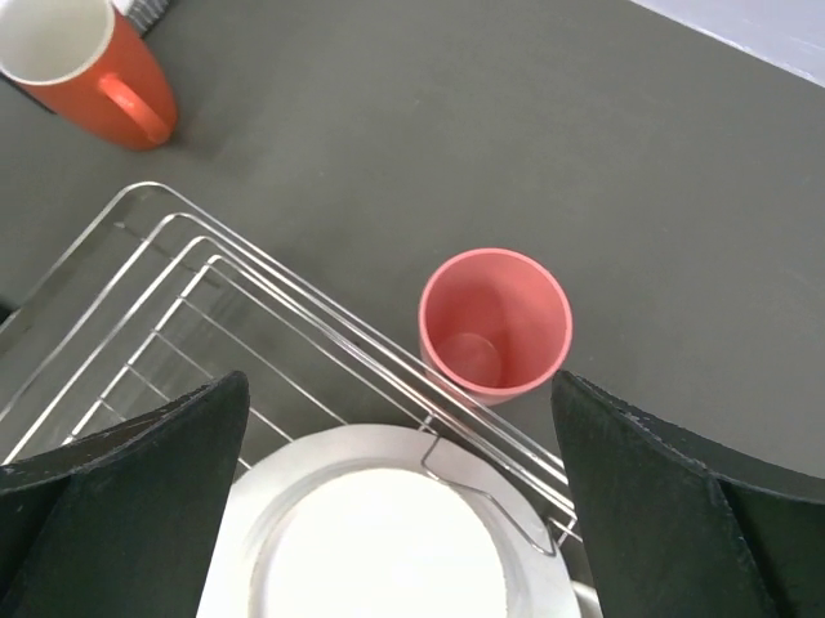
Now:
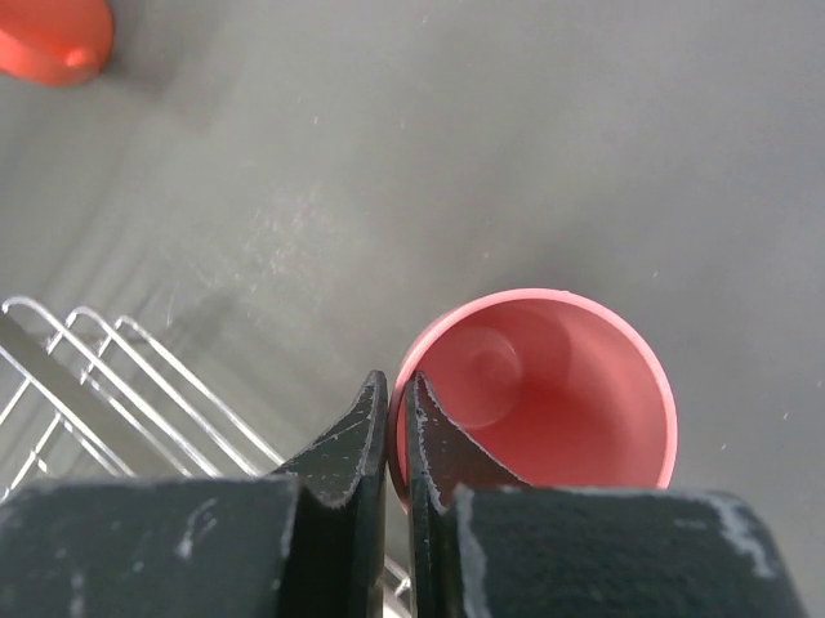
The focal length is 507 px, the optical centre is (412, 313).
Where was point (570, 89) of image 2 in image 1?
[480, 157]
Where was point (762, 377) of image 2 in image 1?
[606, 313]
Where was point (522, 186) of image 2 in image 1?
[456, 210]
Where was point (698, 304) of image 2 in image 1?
[565, 273]
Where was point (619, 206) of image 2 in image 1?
[514, 220]
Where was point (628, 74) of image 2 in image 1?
[511, 149]
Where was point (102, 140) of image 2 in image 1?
[161, 188]
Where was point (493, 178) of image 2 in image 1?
[438, 206]
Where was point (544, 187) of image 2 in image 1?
[469, 211]
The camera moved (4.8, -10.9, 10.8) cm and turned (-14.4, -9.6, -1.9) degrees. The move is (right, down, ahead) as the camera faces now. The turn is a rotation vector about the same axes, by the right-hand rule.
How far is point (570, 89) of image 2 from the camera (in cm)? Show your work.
In image 1: (480, 157)
Lens distortion: small
With the camera's turn undone = (480, 157) rotated by (14.4, 9.6, 1.9) degrees = (593, -4)
Parallax in y = -4 - 89 = -93 px
Pixels from centre = -4 - 313 = -317 px
Depth = (focal length * move down - pixels from centre * move ahead) / parallax = (507 * (-10.9) - (-317) * 10.8) / (-93) = (-5526.3 - (-3423.6)) / (-93) = -2102.7 / (-93) = 22.6 cm
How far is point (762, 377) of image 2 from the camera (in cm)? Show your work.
In image 1: (606, 313)
Lens distortion: small
With the camera's turn undone = (606, 313) rotated by (14.4, 9.6, 1.9) degrees = (722, 186)
Parallax in y = 186 - 377 = -191 px
Pixels from centre = 186 - 313 = -127 px
Depth = (focal length * move down - pixels from centre * move ahead) / parallax = (507 * (-10.9) - (-127) * 10.8) / (-191) = (-5526.3 - (-1371.6)) / (-191) = -4154.7 / (-191) = 21.8 cm
